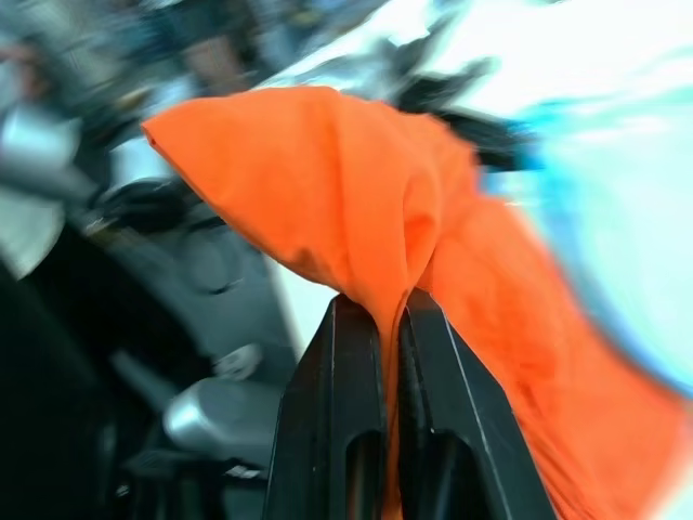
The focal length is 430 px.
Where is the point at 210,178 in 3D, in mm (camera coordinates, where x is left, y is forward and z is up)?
(27, 89, 17)

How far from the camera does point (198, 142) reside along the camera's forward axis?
0.092 metres

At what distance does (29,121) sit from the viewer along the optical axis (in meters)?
0.325

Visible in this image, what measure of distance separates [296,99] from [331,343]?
6.4 centimetres

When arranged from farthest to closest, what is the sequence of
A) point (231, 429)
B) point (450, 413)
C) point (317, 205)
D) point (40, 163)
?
point (231, 429) > point (40, 163) > point (317, 205) > point (450, 413)

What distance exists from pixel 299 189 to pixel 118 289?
2.381ft

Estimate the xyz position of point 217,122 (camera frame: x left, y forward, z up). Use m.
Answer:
(0.028, 0.095, 0.030)

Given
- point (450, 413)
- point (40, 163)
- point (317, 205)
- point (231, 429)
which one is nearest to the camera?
point (450, 413)

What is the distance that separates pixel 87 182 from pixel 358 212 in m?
0.348

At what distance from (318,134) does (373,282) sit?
0.039 metres

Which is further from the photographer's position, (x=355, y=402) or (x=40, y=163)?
(x=40, y=163)

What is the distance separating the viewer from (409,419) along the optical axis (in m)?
0.065

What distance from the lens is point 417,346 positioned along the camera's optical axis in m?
0.067

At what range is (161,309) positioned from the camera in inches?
38.07

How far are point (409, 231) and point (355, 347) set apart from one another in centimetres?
2.9

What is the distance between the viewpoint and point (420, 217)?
0.089 meters

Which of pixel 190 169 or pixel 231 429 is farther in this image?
pixel 231 429

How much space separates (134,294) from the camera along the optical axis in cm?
81.0

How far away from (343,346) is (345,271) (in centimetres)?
1.5

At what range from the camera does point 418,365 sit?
6.5 cm

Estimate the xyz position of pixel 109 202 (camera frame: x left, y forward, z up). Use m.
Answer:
(0.207, 0.379, 0.051)

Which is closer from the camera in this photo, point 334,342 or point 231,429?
point 334,342

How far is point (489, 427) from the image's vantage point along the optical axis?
0.198 feet
